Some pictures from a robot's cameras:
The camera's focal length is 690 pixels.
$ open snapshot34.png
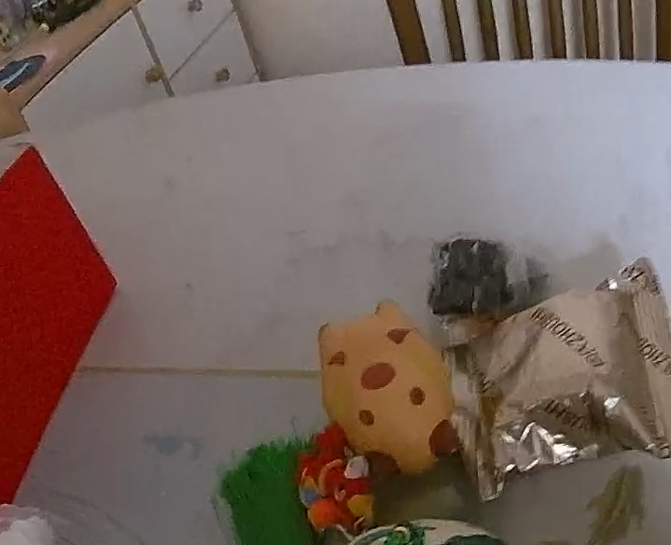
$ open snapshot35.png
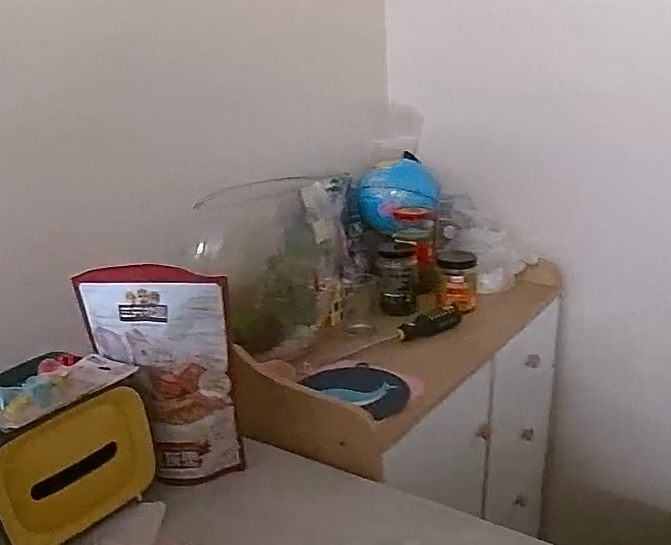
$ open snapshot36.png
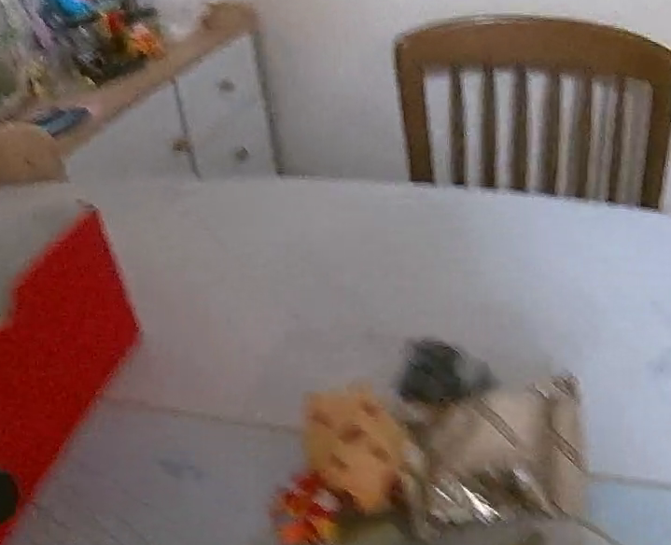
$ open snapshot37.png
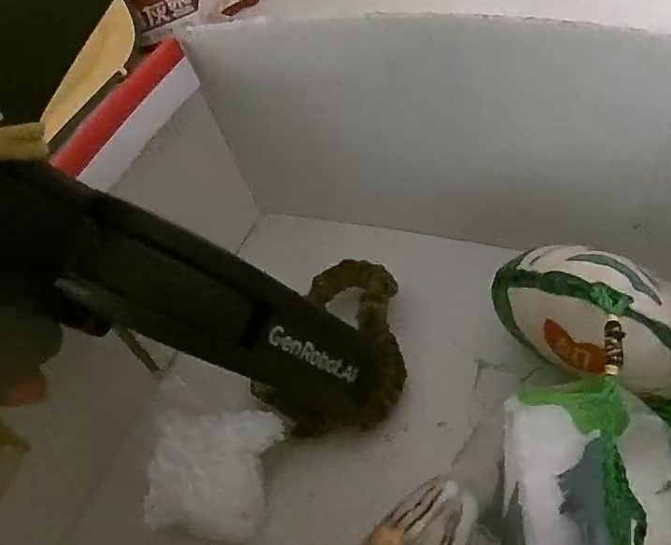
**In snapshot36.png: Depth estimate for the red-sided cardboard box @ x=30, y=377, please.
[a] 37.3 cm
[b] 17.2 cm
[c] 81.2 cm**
a

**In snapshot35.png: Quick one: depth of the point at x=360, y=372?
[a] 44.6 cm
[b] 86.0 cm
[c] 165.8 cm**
b

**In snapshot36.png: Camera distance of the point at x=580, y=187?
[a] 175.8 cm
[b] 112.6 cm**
b

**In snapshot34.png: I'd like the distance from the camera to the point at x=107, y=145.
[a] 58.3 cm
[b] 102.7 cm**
a

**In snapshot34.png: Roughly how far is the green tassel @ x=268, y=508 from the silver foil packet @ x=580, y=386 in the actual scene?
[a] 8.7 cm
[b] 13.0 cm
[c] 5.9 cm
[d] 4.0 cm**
b

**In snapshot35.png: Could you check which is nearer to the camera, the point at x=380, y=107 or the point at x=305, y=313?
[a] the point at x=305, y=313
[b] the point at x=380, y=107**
a

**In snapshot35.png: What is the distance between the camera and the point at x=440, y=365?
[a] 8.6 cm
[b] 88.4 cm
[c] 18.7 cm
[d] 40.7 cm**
b

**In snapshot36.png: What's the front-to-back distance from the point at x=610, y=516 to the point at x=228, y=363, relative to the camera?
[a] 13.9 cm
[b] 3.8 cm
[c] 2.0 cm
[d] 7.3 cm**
a

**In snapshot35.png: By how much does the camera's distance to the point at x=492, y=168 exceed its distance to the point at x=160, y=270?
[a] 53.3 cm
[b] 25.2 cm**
a

